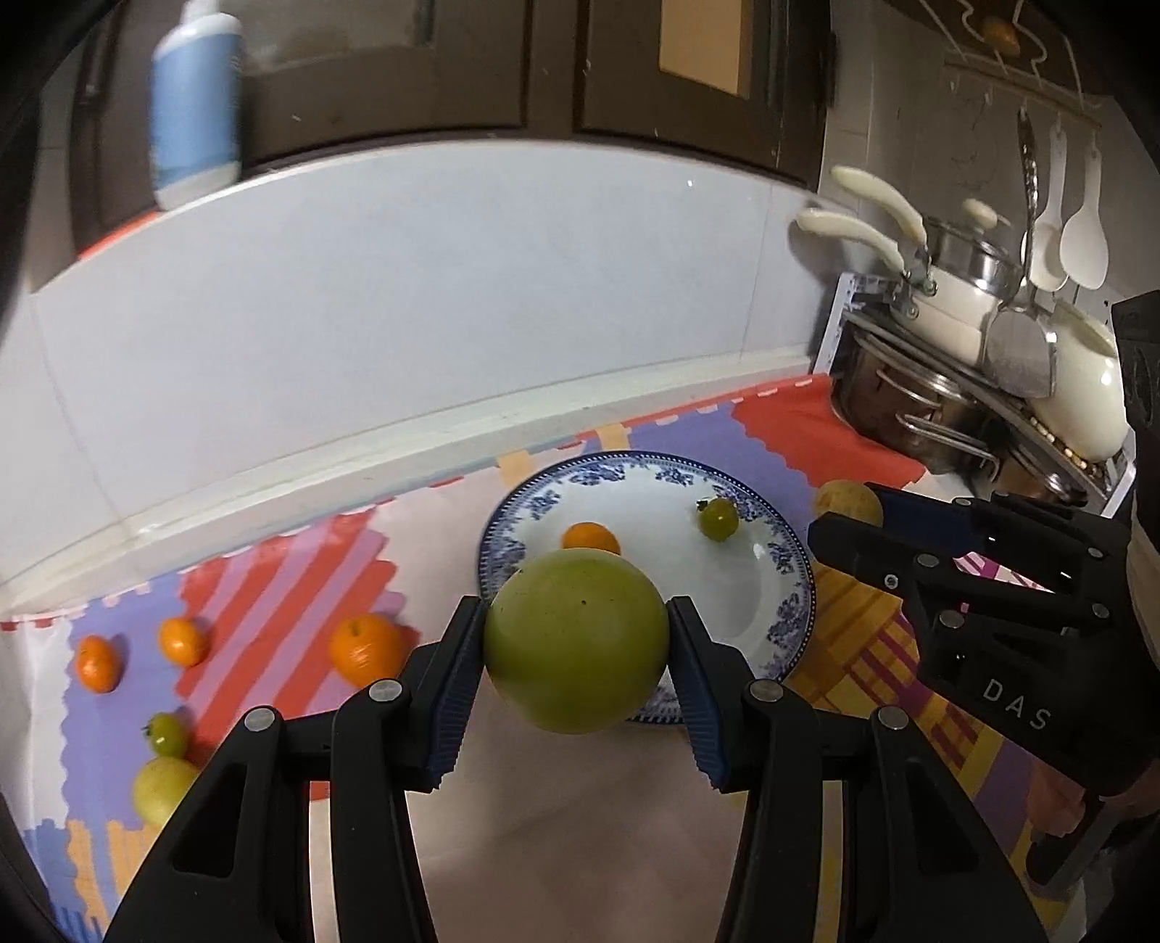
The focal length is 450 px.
Question: A list sorted from nearest to farthest from the camera puts the larger orange at (368, 646) before the large green fruit at (578, 629). Is that order correct or wrong?
Answer: wrong

Question: Where, left or right, would the dish rack at (860, 299) be in a left-right mirrored copy of the picture?
Answer: left

Question: If this photo were flipped left-to-right, would the larger orange at (368, 646) appear to the right or left of the large green fruit at (578, 629)?
Answer: right

Question: Is the part of the dish rack at (860, 299) lost if only the right half of the frame is kept?
Answer: no

Question: Looking from the camera, on which side of the large green fruit at (578, 629) would you find the larger orange at (368, 646), left or right?
Answer: left

